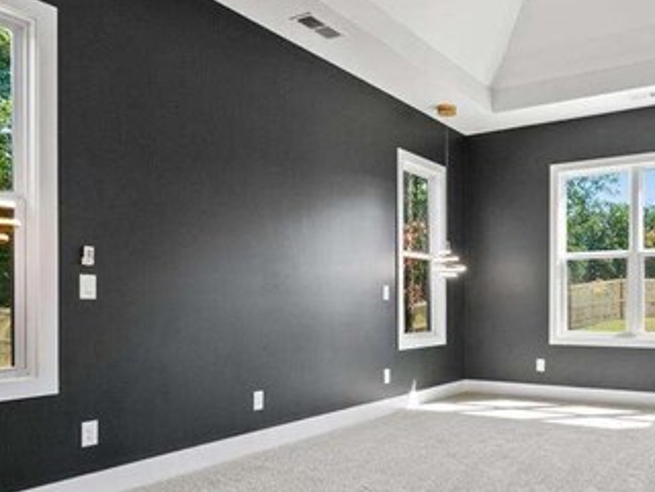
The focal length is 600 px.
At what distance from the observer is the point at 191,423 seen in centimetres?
378

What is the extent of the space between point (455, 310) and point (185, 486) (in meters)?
3.93

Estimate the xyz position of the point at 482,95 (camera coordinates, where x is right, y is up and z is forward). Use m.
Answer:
(1.49, 1.41, 5.73)

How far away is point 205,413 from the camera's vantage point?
3.87 m

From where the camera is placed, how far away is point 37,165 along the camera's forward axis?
10.6 ft

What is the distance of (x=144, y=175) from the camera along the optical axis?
369cm

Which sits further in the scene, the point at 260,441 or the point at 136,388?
the point at 260,441

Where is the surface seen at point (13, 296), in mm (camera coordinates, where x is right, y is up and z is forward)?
(-1473, -262, 3176)

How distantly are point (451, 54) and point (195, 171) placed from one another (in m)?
2.57

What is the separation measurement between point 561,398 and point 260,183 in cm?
379

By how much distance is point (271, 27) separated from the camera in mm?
4534

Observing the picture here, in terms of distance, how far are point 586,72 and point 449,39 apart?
1294 mm

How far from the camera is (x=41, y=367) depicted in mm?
3131

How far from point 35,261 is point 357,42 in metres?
2.68

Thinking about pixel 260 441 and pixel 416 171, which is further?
pixel 416 171

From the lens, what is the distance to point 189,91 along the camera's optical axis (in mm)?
4006

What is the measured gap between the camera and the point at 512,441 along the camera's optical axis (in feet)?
13.4

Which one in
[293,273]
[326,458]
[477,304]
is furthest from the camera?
[477,304]

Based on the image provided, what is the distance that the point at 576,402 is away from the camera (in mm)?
5669

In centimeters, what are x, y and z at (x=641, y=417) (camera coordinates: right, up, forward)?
(276, -149, 482)

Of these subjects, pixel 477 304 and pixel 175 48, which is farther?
pixel 477 304

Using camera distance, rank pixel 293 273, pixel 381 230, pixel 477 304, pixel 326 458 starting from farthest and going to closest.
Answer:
1. pixel 477 304
2. pixel 381 230
3. pixel 293 273
4. pixel 326 458

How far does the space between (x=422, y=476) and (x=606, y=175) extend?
4.06m
